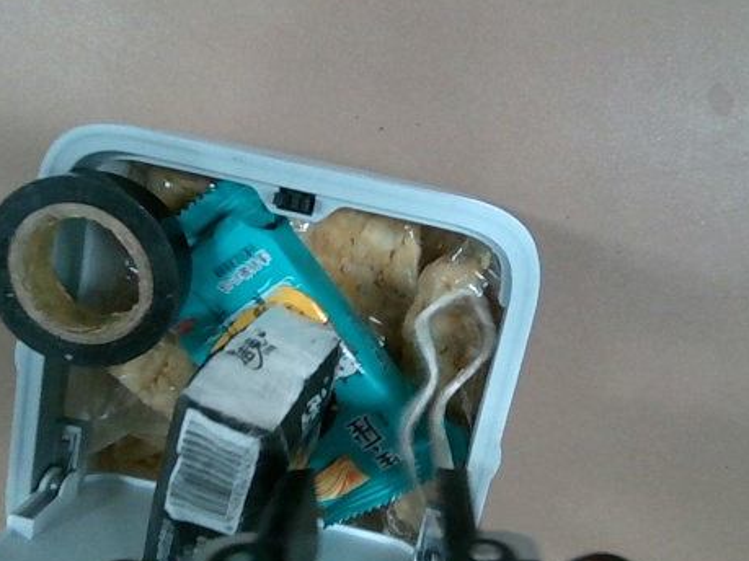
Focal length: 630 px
<question>Is the tool tip left of the teal wrapper at (248, 255)? Return a boolean.</question>
<answer>false</answer>
<question>From this vantage point, how far off is the teal wrapper at (248, 255)? A rough figure will do. Say it as you would aloud.</question>
<answer>one hundred eighty-six millimetres</answer>
<question>Using the camera on my hand, how far up or down is the teal wrapper at (248, 255) from where I point? A rough figure will do. Say it as you would aloud.</question>
<answer>up by sixty-two millimetres</answer>
